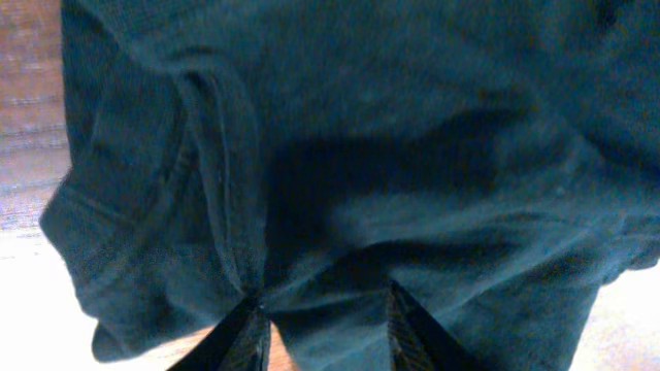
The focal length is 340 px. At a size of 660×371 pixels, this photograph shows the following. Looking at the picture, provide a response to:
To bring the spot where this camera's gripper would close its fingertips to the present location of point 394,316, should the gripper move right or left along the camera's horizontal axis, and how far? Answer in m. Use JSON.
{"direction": "right", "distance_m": 0.017}

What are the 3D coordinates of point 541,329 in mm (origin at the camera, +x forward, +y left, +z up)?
(138, -88, -59)

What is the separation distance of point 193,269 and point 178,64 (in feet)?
0.181

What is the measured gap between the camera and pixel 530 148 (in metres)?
0.108

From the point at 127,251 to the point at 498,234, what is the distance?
0.117 meters

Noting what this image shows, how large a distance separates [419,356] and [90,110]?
94 millimetres

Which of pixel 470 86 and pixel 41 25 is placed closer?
pixel 41 25

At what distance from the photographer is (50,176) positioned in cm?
8.7

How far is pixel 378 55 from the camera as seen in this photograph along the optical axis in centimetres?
9.1

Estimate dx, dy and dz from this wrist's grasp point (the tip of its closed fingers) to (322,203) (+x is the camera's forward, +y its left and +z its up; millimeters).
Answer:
(3, 2, 29)

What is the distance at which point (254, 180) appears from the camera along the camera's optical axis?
0.308 ft

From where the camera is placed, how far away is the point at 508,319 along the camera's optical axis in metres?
0.136

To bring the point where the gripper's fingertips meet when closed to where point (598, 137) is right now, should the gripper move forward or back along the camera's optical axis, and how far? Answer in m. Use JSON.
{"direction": "forward", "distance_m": 0.020}

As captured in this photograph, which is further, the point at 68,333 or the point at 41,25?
the point at 68,333

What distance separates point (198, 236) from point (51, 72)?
5.3cm

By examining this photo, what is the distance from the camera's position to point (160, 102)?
84 mm

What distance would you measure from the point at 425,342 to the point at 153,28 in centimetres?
8.8

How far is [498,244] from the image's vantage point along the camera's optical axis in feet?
0.385

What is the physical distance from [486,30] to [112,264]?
0.124 meters

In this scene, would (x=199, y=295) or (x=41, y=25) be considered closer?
(x=41, y=25)

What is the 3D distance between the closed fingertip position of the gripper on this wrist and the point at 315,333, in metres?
0.020

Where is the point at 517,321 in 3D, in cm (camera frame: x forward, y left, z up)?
(13.6, -7.6, -5.5)

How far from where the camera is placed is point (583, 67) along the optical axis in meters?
0.109

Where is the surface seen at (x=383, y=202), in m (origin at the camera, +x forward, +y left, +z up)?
(0.100, -0.015, -0.005)

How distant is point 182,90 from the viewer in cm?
8.4
